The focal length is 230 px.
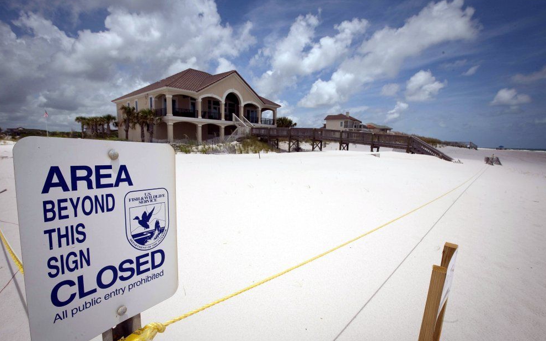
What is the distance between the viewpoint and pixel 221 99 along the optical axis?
1205 inches

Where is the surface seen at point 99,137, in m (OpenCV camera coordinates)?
(-23.61, -4.54, 31.79)

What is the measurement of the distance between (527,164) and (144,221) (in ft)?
106

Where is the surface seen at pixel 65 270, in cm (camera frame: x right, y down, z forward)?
(-97, 47, 110)

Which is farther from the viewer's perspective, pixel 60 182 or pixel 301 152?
pixel 301 152

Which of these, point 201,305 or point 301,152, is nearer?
point 201,305

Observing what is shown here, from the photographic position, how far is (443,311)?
1912 millimetres

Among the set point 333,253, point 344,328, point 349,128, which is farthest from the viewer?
point 349,128

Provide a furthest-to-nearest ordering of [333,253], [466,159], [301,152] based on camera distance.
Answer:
1. [466,159]
2. [301,152]
3. [333,253]

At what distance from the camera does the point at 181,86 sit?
27370mm

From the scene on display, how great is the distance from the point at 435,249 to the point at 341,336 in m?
2.54

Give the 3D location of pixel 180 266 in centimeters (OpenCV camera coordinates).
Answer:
(-125, 129, 316)

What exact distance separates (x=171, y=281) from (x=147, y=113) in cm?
2858

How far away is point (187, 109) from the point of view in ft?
94.6

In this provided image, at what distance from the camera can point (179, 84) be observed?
91.4 feet

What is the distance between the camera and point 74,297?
1.12 metres

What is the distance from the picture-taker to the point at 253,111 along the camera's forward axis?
124ft

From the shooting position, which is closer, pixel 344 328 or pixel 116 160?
pixel 116 160

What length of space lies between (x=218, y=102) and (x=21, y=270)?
32594mm

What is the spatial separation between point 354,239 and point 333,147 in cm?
3359

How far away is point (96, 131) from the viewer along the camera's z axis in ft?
117

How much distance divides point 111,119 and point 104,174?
135ft

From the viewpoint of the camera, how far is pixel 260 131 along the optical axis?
95.6 feet
